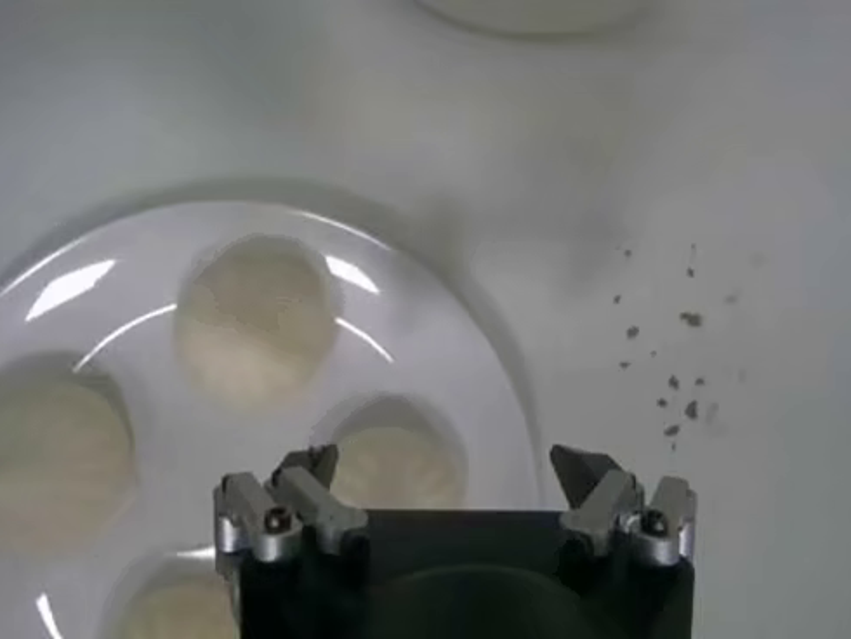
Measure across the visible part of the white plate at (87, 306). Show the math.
True size ≈ 17.6 cm
Edges: (106, 226), (201, 545)
Size in pixels = √((201 - 106)² + (545 - 226)²) = 333 px
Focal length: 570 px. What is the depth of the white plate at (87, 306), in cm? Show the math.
Depth = focal length × true size / size in pixels = 570 × 17.6 / 333 = 30.1 cm
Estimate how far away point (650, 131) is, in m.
0.37
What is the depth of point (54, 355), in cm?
29.4
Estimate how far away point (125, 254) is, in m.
0.30
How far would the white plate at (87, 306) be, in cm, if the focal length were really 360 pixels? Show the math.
Depth = focal length × true size / size in pixels = 360 × 17.6 / 333 = 19.0 cm
